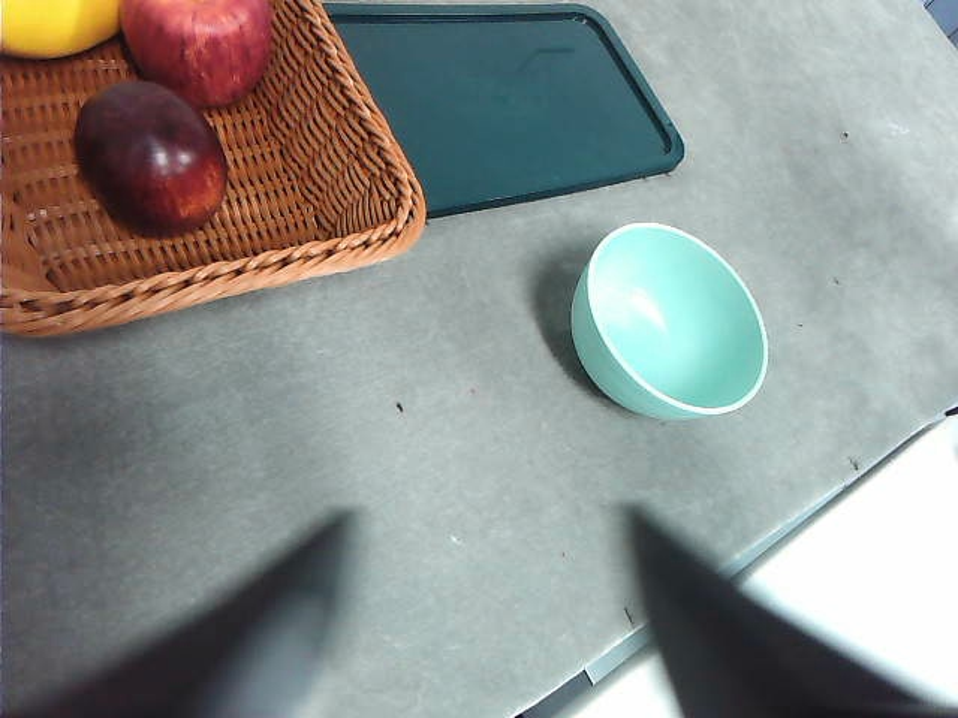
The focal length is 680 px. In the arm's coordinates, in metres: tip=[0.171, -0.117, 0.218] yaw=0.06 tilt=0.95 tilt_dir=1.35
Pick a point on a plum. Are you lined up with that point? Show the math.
Plum: at (150, 153)
Where the gripper would land if lowered straight down: (323, 665)
Offset right in the picture ≈ -0.103 m
Offset up in the picture ≈ 0.181 m
Picture right, in the arm's axes = (cos(yaw), sin(yaw)) = (cos(0.06), sin(0.06)) = (0.998, 0.060)
Picture up, in the arm's axes = (-sin(yaw), cos(yaw)) = (-0.060, 0.998)
Move = offset right × picture right + offset up × picture up = -0.103 × (0.998, 0.060) + 0.181 × (-0.060, 0.998) = (-0.114, 0.174) m
Target = tip + move = (0.171, -0.117) + (-0.114, 0.174) = (0.057, 0.057) m
Length of the move = √((-0.114)² + 0.174²) = 0.208 m
Lined up (within 0.02 m)? 0.208 ≥ 0.02, so no
